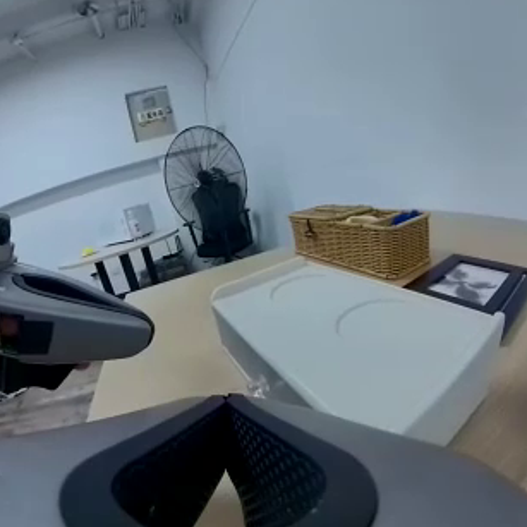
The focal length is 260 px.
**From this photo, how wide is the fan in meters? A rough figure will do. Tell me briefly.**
0.6 m

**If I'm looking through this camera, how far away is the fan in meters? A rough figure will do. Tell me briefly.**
That's 2.0 m.

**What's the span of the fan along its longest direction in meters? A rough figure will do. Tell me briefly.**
1.2 m end to end.

